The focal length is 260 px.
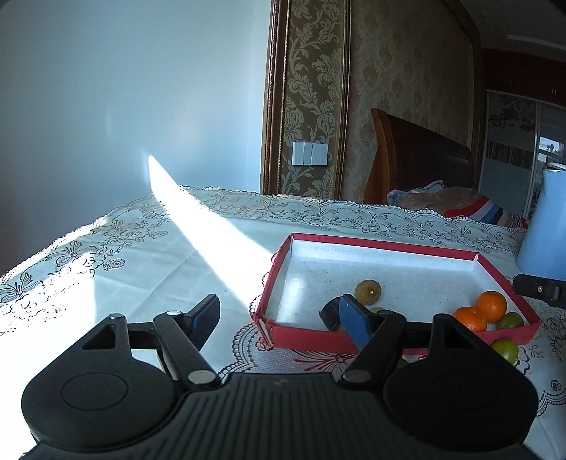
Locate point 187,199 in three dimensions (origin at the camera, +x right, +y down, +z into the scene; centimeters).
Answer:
(-22.7, -9.0, 62.3)

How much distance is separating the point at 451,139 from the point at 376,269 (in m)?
2.196

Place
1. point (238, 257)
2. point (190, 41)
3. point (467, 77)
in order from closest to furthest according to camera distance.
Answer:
point (238, 257) < point (190, 41) < point (467, 77)

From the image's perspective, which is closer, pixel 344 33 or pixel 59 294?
pixel 59 294

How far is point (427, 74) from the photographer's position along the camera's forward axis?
1357mm

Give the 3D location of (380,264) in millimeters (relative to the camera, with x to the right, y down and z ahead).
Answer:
(145, 40, 361)

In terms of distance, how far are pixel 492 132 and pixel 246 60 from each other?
341.6 cm

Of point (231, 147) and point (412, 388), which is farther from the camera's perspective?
point (231, 147)

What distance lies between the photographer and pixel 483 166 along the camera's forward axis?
2.637 meters

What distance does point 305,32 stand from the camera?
77.4 centimetres

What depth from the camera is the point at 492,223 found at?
54.04 inches

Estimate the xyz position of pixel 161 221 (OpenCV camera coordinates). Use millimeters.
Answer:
(-228, -28, 474)

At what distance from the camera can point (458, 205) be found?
4.013 ft

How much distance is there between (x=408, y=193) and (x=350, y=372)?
52.15 inches

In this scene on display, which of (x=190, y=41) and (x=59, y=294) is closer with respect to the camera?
(x=59, y=294)

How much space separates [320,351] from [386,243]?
210 mm

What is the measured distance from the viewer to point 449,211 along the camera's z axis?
106.4cm

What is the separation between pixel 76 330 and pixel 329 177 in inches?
40.80

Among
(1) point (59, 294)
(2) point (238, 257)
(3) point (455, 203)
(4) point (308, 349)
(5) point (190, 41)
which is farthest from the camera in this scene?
(3) point (455, 203)

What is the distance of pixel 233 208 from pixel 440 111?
1.900 metres

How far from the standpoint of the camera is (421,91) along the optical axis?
1.370 meters

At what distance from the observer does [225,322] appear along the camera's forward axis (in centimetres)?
24.0

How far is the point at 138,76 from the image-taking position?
61.9 cm
